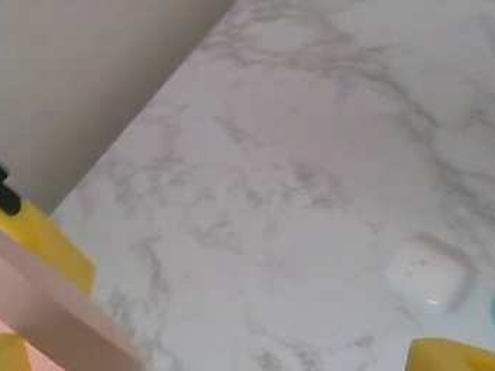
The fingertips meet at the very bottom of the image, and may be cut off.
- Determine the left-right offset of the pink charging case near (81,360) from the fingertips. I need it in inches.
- 1.0 inches to the left
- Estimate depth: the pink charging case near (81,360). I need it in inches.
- Approx. 4.0 inches
